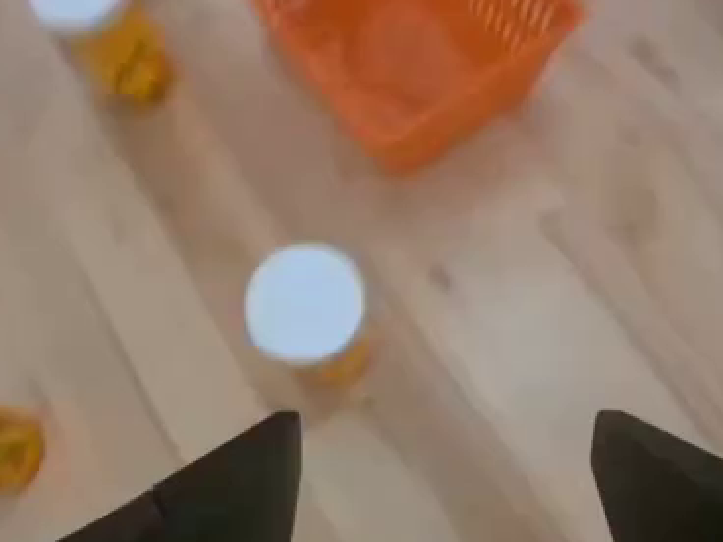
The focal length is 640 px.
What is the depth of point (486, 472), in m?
0.274
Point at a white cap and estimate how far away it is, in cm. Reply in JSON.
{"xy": [303, 291], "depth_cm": 23.3}
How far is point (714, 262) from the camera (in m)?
0.290
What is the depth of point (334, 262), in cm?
23.5
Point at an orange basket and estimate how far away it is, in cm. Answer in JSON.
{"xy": [421, 46], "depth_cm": 33.4}
